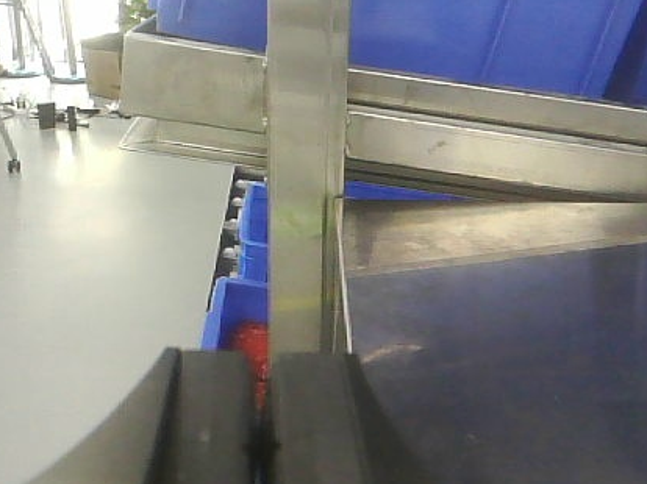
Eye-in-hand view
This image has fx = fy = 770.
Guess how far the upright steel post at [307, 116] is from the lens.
Roughly 60.4 centimeters.
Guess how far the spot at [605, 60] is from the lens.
Roughly 76.1 centimeters.
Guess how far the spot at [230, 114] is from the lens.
Roughly 65.0 centimeters.
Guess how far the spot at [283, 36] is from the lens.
Roughly 58.1 centimeters.
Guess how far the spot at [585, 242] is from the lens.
Roughly 58.2 centimeters.
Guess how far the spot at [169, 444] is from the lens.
Roughly 9.2 centimeters.
